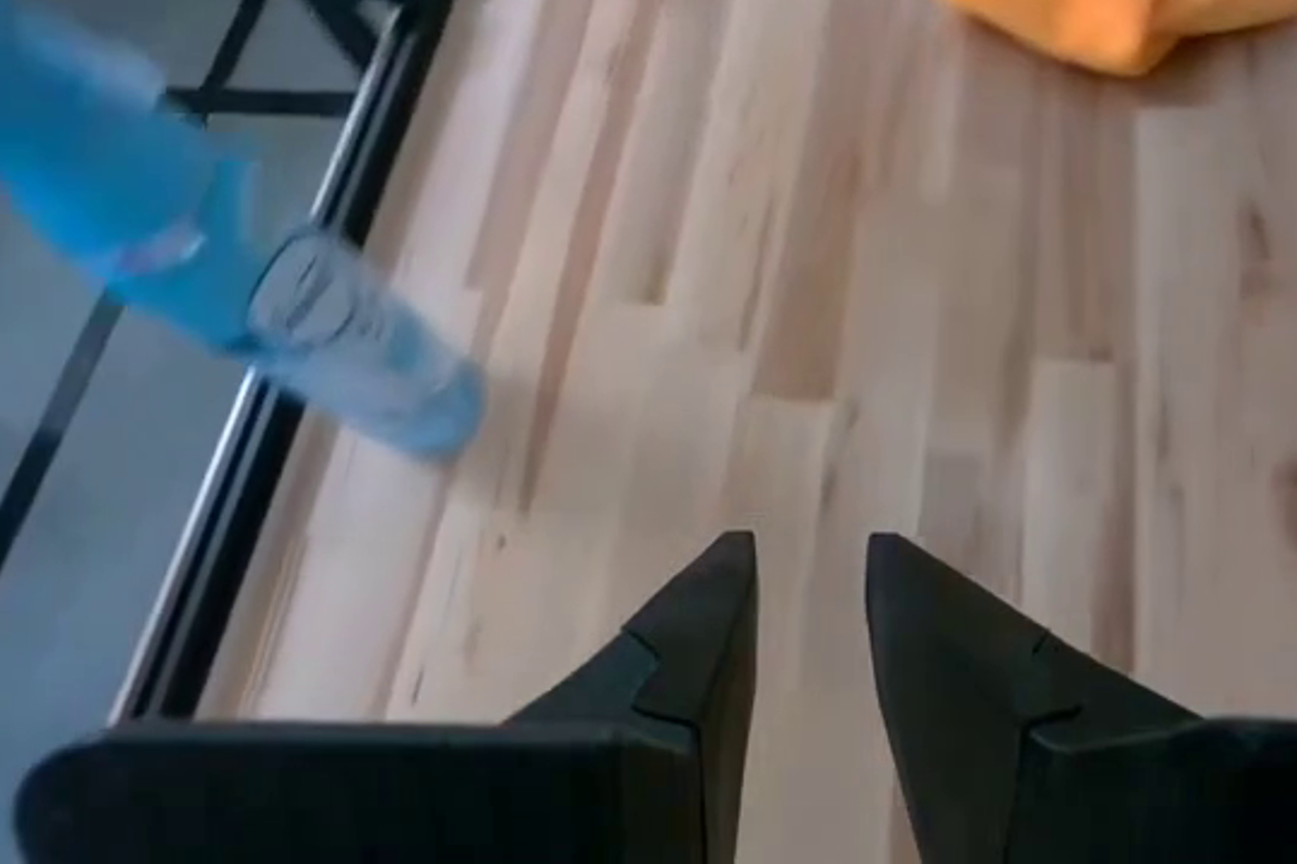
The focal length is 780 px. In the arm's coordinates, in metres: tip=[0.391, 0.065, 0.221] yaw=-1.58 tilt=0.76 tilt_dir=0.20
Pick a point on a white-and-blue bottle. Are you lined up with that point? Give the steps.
White-and-blue bottle: pixel (126, 181)
Where the gripper would land if it went straight down: (887, 696)
Offset right in the picture ≈ -0.189 m
Offset up in the picture ≈ 0.122 m
Picture right, in the arm's axes = (cos(yaw), sin(yaw)) = (cos(-1.58), sin(-1.58)) = (-0.009, -1.000)
Picture up, in the arm's axes = (-sin(yaw), cos(yaw)) = (1.000, -0.009)
Move = offset right * picture right + offset up * picture up = -0.189 * (-0.009, -1.000) + 0.122 * (1.000, -0.009) = (0.124, 0.188) m
Goal = tip + move = (0.391, 0.065) + (0.124, 0.188) = (0.515, 0.253) m
Length of the move = sqrt(0.124^2 + 0.188^2) = 0.225 m
Lined up (within 0.02 m)? 0.225 >= 0.02, so no
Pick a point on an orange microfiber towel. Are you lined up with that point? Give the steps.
Orange microfiber towel: pixel (1120, 46)
Where the gripper would land if it went straight down: (887, 696)
Offset right in the picture ≈ 0.135 m
Offset up in the picture ≈ 0.297 m
Picture right, in the arm's axes = (cos(yaw), sin(yaw)) = (cos(-1.58), sin(-1.58)) = (-0.009, -1.000)
Picture up, in the arm's axes = (-sin(yaw), cos(yaw)) = (1.000, -0.009)
Move = offset right * picture right + offset up * picture up = 0.135 * (-0.009, -1.000) + 0.297 * (1.000, -0.009) = (0.296, -0.138) m
Goal = tip + move = (0.391, 0.065) + (0.296, -0.138) = (0.687, -0.073) m
Length of the move = sqrt(0.296^2 + (-0.138)^2) = 0.327 m
Lined up (within 0.02 m)? 0.327 >= 0.02, so no
